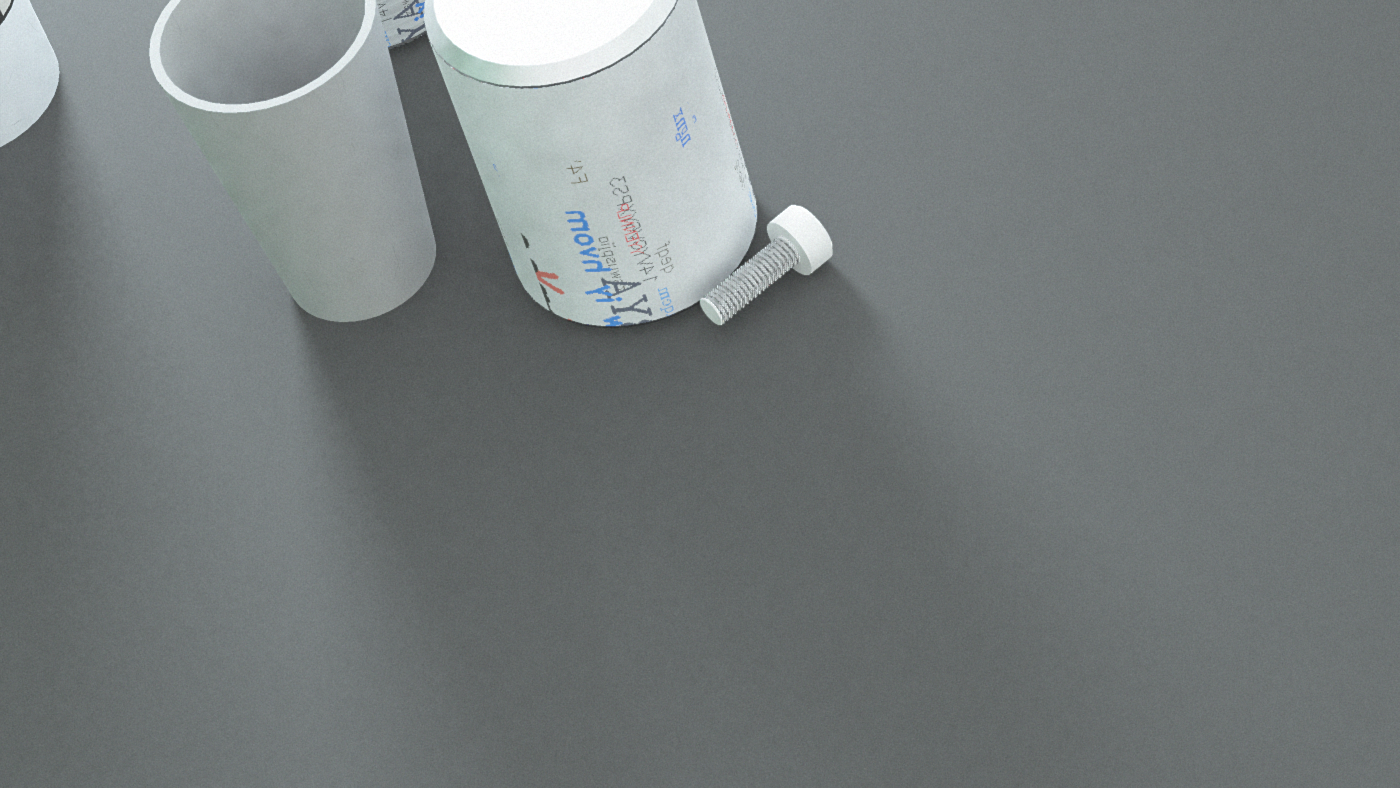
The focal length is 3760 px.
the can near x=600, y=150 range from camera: 40.8 inches
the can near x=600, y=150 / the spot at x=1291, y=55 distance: 8.6 inches
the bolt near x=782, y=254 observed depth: 42.7 inches
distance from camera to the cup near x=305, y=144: 41.5 inches
